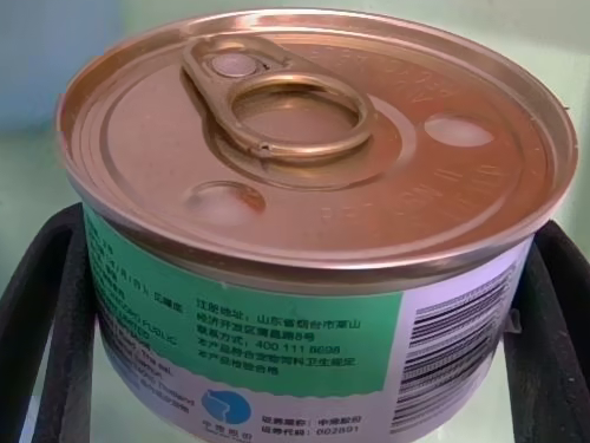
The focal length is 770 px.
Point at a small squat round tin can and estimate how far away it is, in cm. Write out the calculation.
Position in the image: (319, 155)
Edge pixels: (91, 262), (560, 199)
Apparent size = sqrt((560 - 91)**2 + (262 - 199)**2) = 473 px
True size ~ 6.1 cm
Distance = focal length * true size / apparent size = 770 * 6.1 / 473 = 9.9 cm
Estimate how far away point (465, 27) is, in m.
0.221
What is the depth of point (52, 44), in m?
0.179
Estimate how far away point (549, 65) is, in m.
0.219
